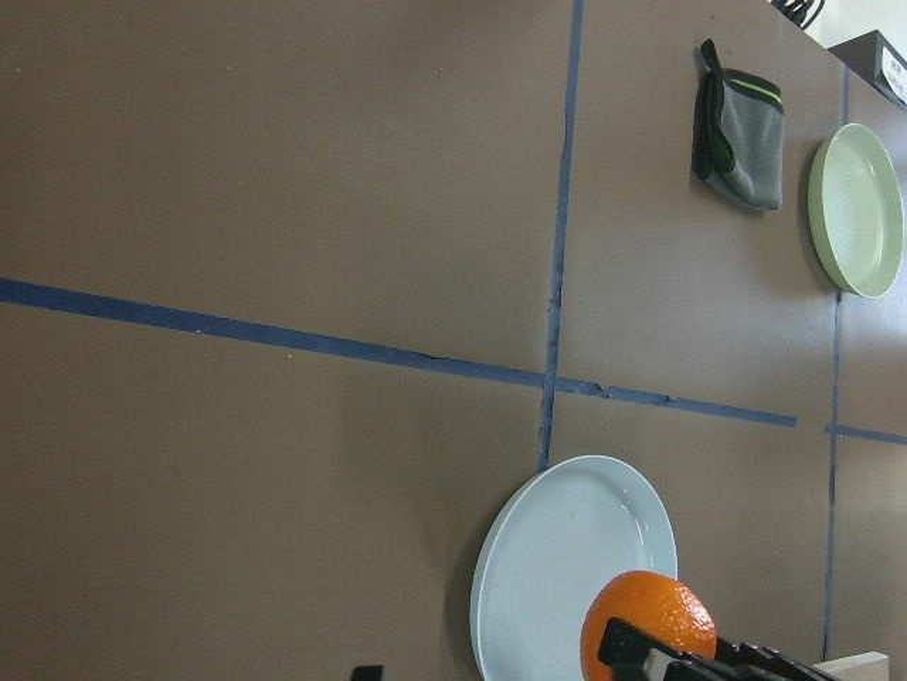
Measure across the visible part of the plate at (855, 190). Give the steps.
Physical size: about 18.3 cm
Edges: (844, 124), (866, 295)
Apparent size = sqrt((866 - 844)^2 + (295 - 124)^2) = 172 px
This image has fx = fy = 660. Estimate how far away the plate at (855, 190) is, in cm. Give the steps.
Distance = focal length * physical size / apparent size = 660 * 18.3 / 172 = 70.2 cm
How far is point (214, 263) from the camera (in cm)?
33.2
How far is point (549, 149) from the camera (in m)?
0.468
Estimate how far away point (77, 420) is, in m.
0.295
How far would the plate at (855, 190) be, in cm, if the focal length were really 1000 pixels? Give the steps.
Distance = focal length * physical size / apparent size = 1000 * 18.3 / 172 = 106.4 cm
